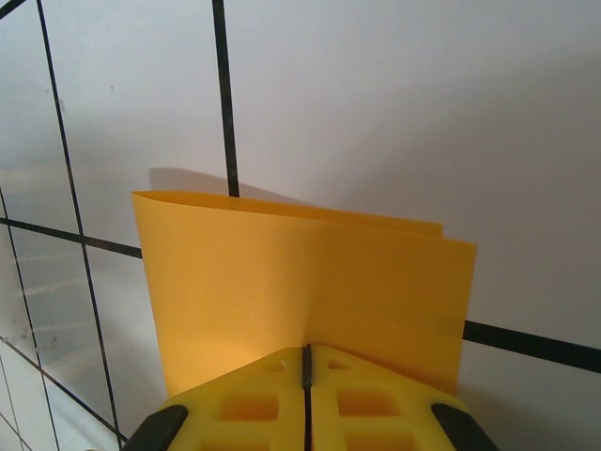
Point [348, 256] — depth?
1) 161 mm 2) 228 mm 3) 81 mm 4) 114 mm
3
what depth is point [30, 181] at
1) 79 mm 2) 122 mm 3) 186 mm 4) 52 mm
3
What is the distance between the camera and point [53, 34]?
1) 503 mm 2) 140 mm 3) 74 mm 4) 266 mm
2
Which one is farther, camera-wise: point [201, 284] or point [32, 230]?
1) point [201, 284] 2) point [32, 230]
2
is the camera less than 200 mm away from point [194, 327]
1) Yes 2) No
1
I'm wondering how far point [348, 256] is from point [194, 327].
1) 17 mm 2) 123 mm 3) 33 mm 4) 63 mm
4
